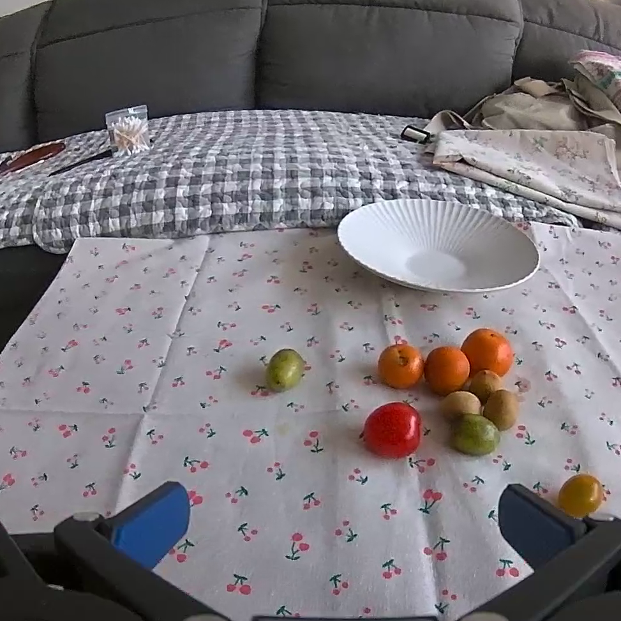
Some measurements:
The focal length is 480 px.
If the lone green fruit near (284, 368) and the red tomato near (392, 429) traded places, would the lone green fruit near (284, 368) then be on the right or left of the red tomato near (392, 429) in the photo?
right

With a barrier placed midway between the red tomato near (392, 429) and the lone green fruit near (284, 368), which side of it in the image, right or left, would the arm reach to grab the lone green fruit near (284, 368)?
left

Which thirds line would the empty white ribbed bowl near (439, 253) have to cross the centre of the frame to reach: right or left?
left

